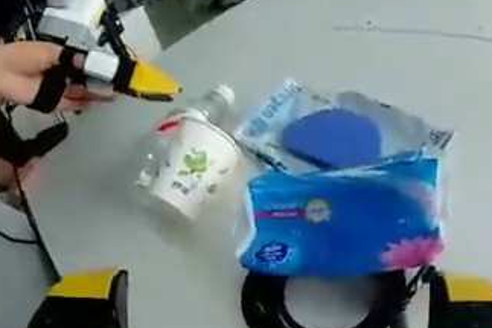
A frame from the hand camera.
Query: In terms of width, is the paper cup at [200, 164] larger than 8 cm? Write 1 for yes and 0 for no.
Result: 0
Query: Direction check: does moving the wipes pack at [352, 221] to the paper cup at [200, 164] mean going left or right in the image?
Result: left
Query: In screen terms, is the wipes pack at [352, 221] up or down from the paper cup at [200, 164]?
Result: down
